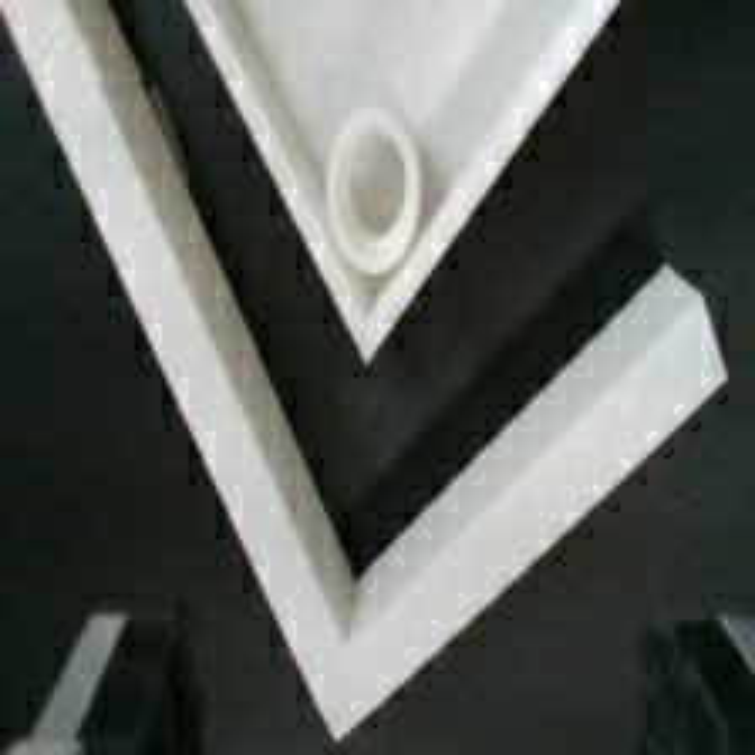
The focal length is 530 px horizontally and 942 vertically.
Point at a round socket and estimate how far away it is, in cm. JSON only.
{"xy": [372, 176], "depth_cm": 21.0}
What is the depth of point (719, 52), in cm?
19.5
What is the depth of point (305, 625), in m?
0.216
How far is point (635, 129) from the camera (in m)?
0.201
